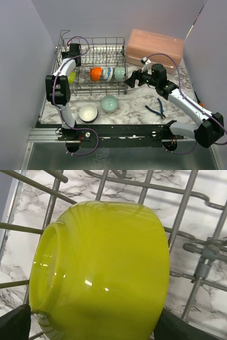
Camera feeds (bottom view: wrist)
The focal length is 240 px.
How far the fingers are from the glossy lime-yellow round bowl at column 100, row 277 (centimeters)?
~3.8 centimeters

